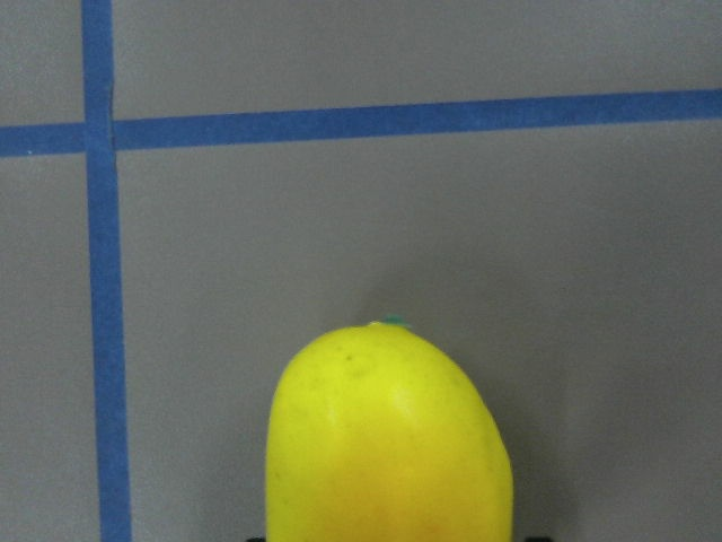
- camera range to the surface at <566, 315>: 6.6 inches
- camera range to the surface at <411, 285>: 6.7 inches
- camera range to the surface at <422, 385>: 4.7 inches
